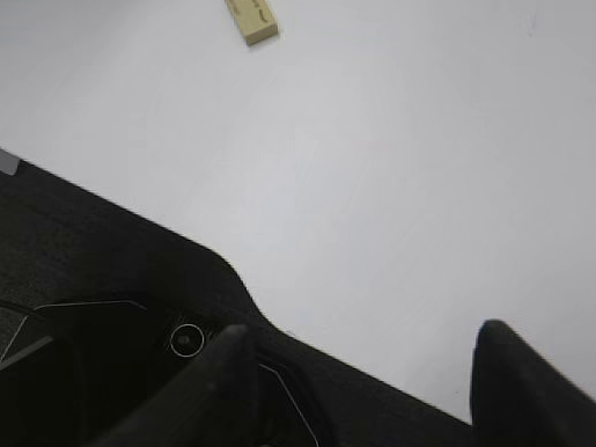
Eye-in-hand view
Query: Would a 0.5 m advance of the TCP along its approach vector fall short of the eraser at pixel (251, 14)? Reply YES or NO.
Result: NO.
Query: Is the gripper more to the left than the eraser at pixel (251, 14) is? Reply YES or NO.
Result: NO.
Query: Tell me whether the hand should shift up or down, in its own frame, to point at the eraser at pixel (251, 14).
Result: Up.
